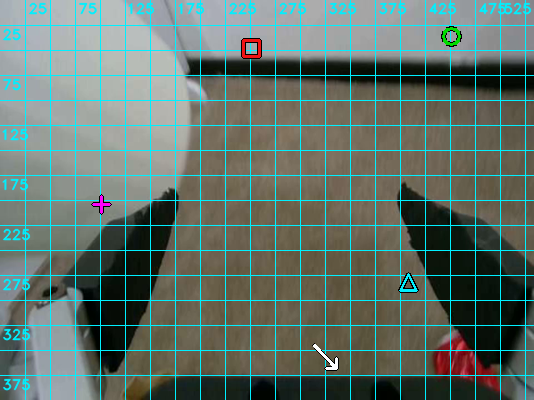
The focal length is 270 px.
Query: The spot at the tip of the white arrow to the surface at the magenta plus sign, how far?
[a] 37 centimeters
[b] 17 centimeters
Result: a
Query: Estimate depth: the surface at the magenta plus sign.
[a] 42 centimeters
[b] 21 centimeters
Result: b
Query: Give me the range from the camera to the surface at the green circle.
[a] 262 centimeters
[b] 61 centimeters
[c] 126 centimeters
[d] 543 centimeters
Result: b
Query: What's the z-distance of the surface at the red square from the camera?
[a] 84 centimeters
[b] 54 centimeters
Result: a
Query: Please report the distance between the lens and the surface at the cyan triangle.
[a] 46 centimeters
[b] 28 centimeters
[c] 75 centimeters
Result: a
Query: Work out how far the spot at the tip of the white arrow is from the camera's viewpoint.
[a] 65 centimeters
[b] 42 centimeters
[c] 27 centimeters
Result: b
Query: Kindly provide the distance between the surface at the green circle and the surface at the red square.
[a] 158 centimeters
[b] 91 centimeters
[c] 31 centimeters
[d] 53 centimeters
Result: d
